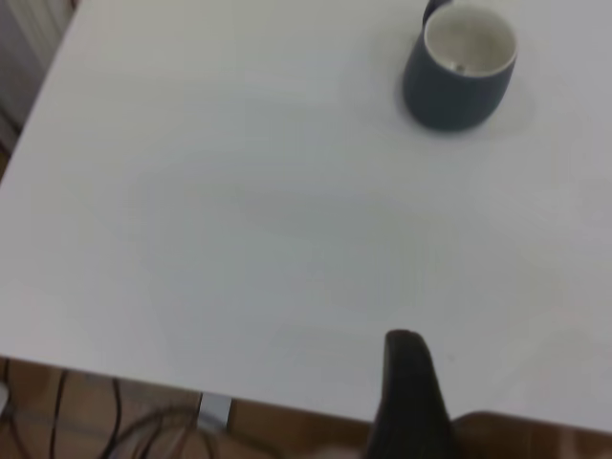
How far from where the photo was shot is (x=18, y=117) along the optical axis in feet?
3.826

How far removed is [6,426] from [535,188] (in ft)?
4.301

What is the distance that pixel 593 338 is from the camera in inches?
19.26

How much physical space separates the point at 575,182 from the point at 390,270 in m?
0.193

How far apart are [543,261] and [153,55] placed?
0.419m

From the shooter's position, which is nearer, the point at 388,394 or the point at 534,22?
the point at 388,394

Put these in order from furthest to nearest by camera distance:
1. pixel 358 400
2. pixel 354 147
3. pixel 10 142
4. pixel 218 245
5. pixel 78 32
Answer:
pixel 10 142 > pixel 78 32 > pixel 354 147 > pixel 218 245 > pixel 358 400

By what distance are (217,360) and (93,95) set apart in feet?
0.948

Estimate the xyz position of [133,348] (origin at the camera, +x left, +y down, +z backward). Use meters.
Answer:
(0.146, 0.092, -0.481)

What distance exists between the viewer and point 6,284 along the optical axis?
0.499 metres

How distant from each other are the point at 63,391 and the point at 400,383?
4.768 feet

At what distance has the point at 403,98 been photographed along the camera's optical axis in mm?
574

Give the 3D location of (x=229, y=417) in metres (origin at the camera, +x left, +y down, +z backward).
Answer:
(0.190, 0.417, -1.355)

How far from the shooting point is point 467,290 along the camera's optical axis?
0.503 metres

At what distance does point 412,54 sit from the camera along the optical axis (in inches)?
20.69

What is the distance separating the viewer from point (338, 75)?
58.3 centimetres

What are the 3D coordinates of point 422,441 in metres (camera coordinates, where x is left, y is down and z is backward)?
(-0.016, 0.029, -0.084)

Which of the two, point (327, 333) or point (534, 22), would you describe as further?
point (534, 22)

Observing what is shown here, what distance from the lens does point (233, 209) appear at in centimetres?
52.8

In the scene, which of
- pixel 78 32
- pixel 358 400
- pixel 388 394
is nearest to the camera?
pixel 388 394

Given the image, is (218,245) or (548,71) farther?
(548,71)

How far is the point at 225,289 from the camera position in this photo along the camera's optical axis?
19.70 inches

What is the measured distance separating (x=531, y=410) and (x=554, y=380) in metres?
0.032
